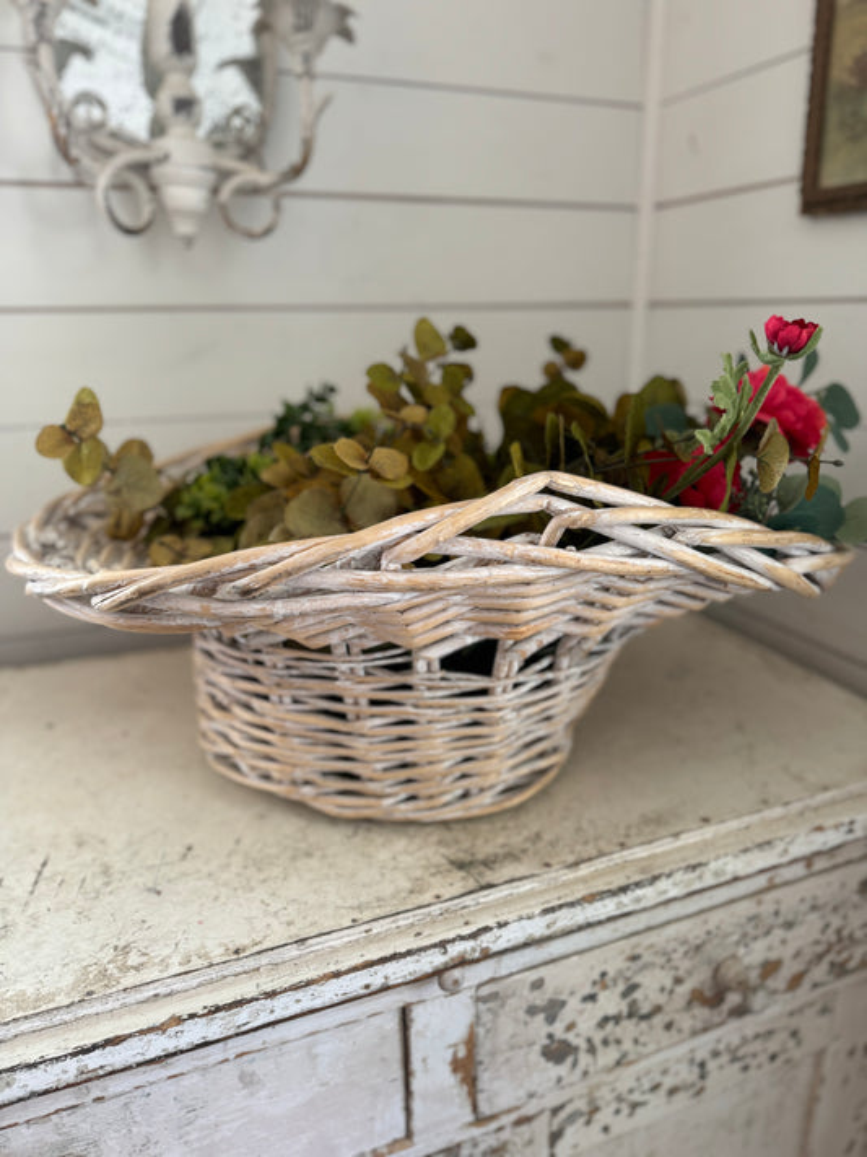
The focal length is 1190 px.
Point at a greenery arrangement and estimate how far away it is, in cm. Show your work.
Position in the image: (459, 466)
Opposite edges: (43, 453), (856, 420)
Span in pixels = √((856 − 43)² + (453 − 420)²) = 814 px
True span ≈ 58.3 cm
Depth = focal length × true span ÷ span in pixels = 1190 × 58.3 ÷ 814 = 85.2 cm
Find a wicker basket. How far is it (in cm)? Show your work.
Position in the image: (412, 635)
Opposite edges: (28, 589), (835, 576)
Span in pixels = √((835 − 28)² + (589 − 576)²) = 807 px
True span ≈ 53.7 cm
Depth = focal length × true span ÷ span in pixels = 1190 × 53.7 ÷ 807 = 79.2 cm
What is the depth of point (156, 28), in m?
1.037
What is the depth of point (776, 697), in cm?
109.6
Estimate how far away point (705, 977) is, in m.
0.895
